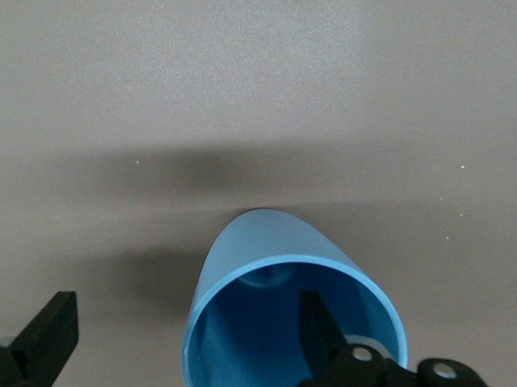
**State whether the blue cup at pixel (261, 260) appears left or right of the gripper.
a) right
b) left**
a)

